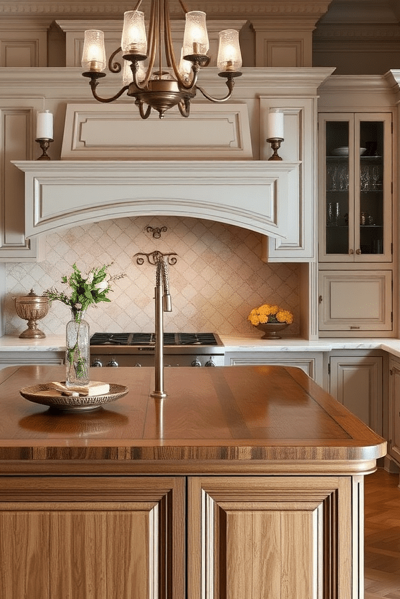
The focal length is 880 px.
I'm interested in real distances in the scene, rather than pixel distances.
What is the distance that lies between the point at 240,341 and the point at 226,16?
215 centimetres

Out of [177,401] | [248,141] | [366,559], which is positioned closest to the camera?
[177,401]

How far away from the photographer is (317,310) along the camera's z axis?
5940 millimetres

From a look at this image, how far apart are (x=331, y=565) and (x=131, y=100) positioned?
12.2ft

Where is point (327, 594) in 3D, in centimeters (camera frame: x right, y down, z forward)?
(39, 90, 273)

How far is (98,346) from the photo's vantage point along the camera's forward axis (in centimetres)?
548

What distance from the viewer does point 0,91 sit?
566 cm

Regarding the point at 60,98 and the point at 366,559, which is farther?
the point at 60,98

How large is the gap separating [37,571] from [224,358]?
9.79 feet

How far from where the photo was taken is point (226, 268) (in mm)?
6192

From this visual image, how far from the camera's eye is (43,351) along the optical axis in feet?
18.0

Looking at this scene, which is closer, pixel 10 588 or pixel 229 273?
pixel 10 588

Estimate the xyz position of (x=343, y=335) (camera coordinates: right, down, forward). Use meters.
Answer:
(0.96, 0.24, 5.97)

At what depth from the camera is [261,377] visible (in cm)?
382

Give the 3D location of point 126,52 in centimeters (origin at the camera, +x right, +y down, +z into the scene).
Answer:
(-25, -84, 298)

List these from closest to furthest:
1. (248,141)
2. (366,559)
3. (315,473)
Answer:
1. (315,473)
2. (366,559)
3. (248,141)

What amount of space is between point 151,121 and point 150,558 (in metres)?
3.50

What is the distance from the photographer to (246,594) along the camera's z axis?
2.72m

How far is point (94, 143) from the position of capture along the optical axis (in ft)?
18.4

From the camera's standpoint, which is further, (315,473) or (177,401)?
(177,401)

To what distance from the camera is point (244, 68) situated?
565 centimetres

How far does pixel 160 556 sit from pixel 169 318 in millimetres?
3549

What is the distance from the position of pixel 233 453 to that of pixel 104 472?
40cm
